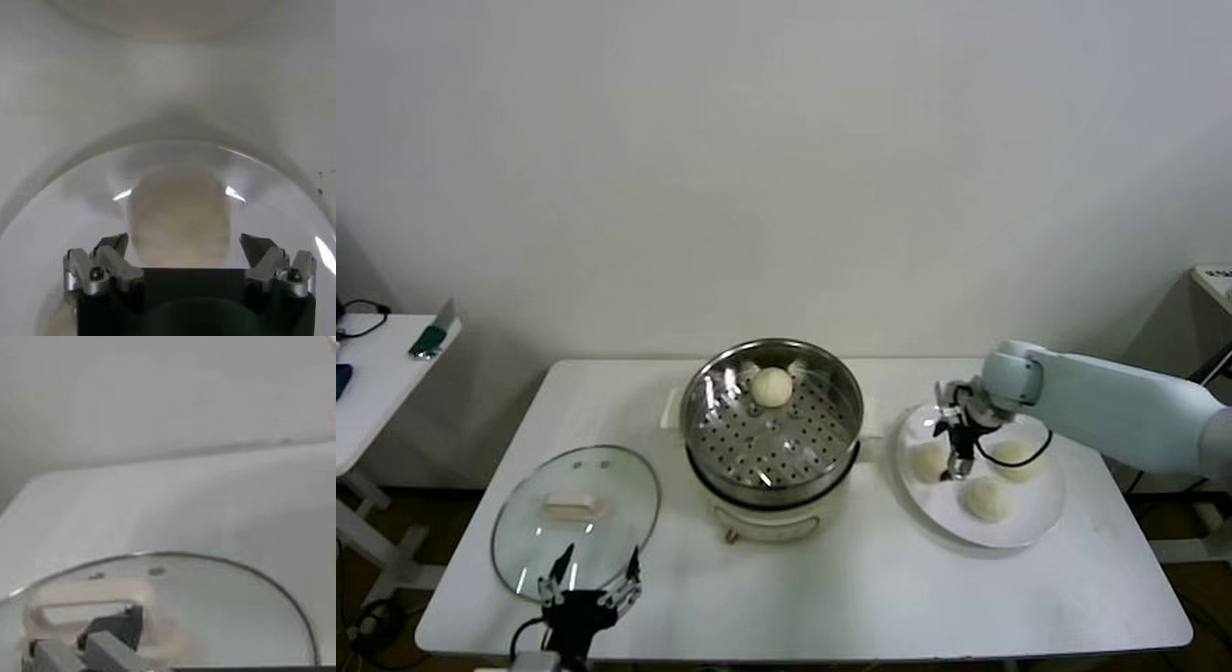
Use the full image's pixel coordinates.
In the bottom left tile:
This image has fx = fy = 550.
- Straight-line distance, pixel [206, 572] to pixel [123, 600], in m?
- around 0.126 m
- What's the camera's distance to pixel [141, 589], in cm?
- around 35.1 cm
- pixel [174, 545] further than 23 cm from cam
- yep
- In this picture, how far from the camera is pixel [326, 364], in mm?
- around 647 mm
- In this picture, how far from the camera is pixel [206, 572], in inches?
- around 18.1 in
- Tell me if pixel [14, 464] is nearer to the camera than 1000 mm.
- yep
